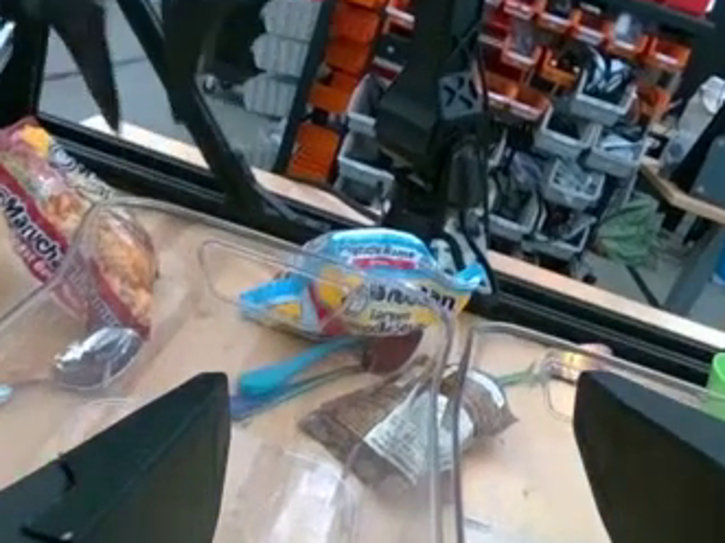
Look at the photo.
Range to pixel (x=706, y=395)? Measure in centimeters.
57.1
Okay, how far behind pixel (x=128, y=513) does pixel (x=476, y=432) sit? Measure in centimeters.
35.3
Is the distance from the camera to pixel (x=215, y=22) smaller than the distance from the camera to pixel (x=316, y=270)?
Yep.
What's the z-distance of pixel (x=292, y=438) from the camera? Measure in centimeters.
37.9
